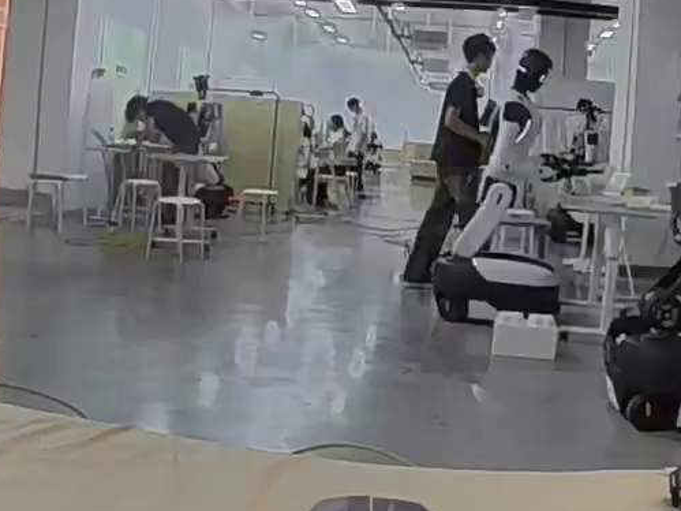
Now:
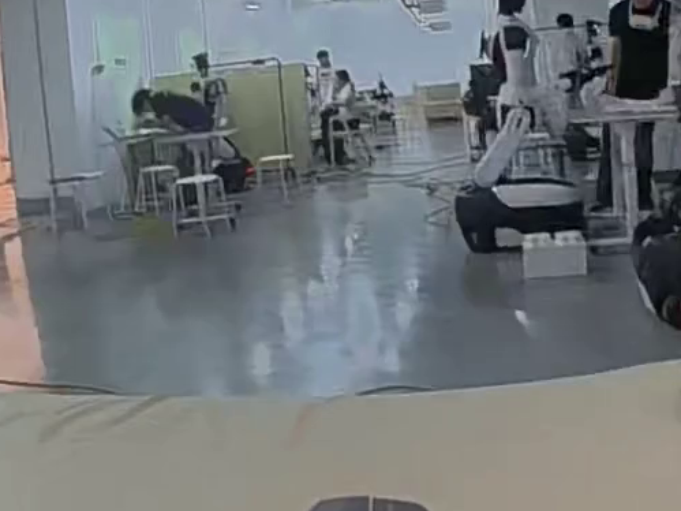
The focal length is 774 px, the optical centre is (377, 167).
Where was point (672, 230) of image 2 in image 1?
[648, 330]
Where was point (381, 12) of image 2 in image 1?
[384, 63]
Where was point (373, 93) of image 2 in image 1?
[363, 142]
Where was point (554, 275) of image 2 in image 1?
[521, 356]
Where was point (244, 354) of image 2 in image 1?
[194, 384]
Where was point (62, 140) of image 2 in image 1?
[50, 135]
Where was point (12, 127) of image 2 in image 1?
[3, 114]
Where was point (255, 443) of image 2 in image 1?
[219, 492]
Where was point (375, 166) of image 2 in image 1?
[355, 215]
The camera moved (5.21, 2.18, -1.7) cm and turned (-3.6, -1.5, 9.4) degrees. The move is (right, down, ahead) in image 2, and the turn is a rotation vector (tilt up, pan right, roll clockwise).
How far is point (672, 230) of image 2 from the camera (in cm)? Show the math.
In image 1: (648, 330)
Lens distortion: too large to triangulate
Depth by eye ≈ 276.9 cm
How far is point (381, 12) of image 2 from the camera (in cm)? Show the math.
In image 1: (384, 63)
Lens distortion: small
Without the rotation = (384, 63) rotated by (3.6, 1.5, -9.4) degrees = (383, 12)
Disparity in x = 383 - 381 = 2 px, too small to triangulate
Depth by eye ≈ 763.5 cm
